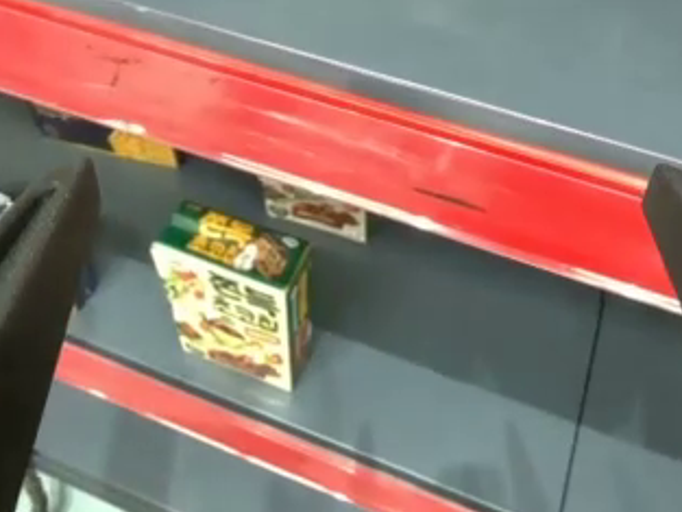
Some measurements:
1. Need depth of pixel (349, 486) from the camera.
63.6cm
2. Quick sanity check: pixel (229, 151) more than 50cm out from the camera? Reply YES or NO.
NO
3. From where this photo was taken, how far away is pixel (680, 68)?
27.0cm
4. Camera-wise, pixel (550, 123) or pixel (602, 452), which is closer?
Pixel (550, 123)
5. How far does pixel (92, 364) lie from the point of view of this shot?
67.6cm
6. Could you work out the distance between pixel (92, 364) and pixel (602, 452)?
45.1cm
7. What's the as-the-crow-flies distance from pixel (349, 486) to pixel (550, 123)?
45.8cm
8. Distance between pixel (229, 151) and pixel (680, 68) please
17.3cm
